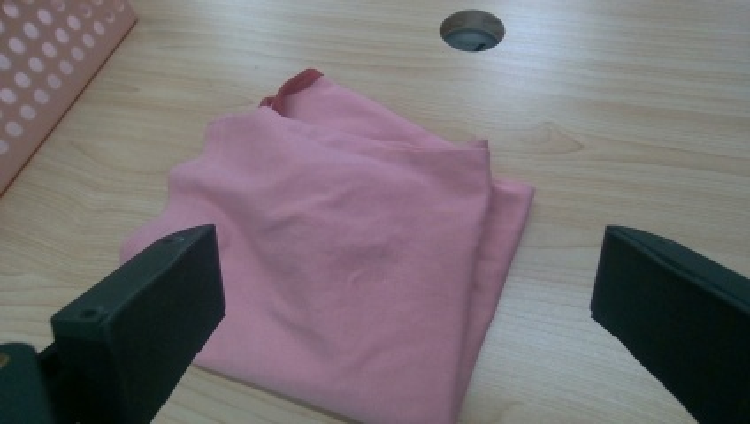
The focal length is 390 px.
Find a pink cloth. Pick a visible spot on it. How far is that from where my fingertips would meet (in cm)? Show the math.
Where the fingertips would meet: pixel (404, 234), depth: about 11.2 cm
Pink cloth: pixel (365, 216), depth: about 20.3 cm
Ahead = object depth - fingertip depth = 20.3 - 11.2 = 9.1 cm
Right of the fingertips: about -1.4 cm
Down from the fingertips: about -0.4 cm
Straight-line distance = sqrt(ahead^2 + right^2 + down^2) = sqrt(9.1^2 + (-1.4)^2 + (-0.4)^2) = 9.2 cm
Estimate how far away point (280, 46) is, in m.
0.31
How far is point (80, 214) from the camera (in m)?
0.25
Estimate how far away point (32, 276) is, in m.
0.23
